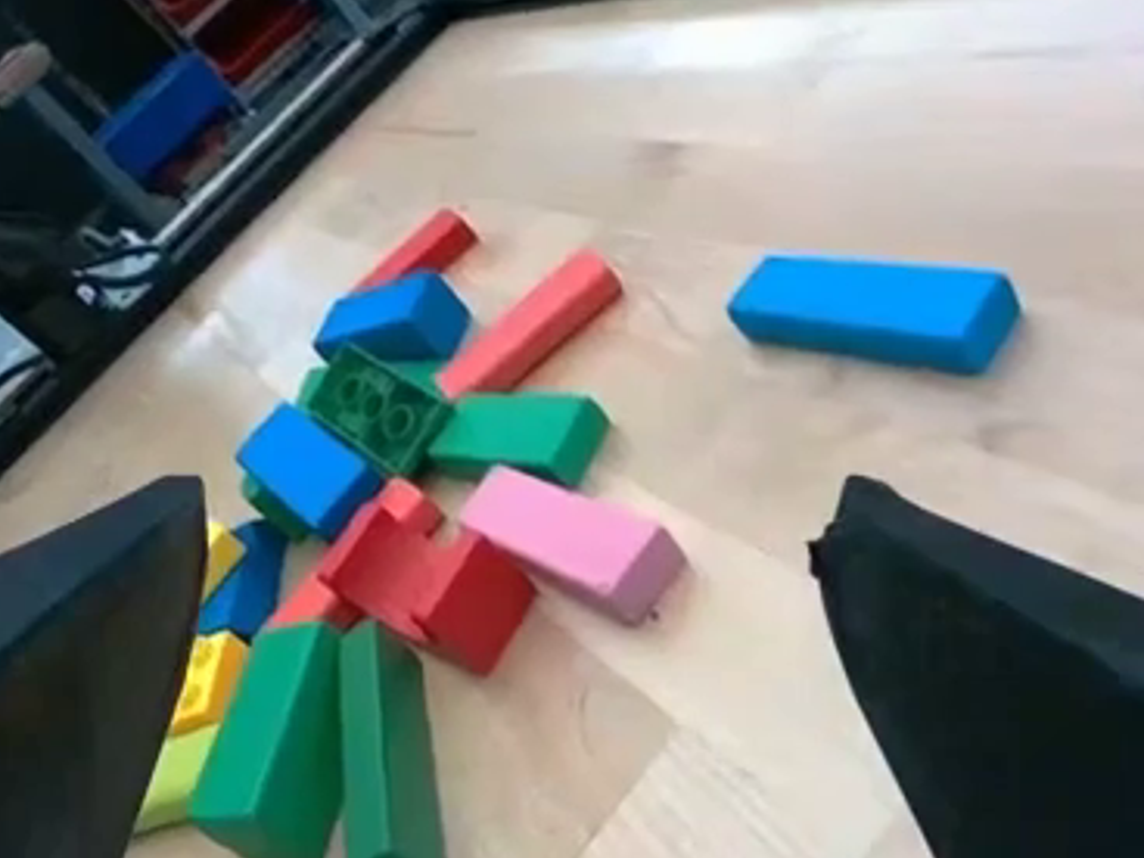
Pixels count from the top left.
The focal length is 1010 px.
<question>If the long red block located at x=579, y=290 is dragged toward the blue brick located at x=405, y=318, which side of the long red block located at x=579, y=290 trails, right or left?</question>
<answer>right</answer>
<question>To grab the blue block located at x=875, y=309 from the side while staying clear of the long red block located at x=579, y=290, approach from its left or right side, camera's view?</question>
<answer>right</answer>
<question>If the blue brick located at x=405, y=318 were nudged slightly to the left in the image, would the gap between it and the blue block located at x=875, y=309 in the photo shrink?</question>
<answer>no</answer>
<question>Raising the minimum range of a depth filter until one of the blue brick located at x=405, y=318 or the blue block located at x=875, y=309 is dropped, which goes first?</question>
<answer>the blue block</answer>
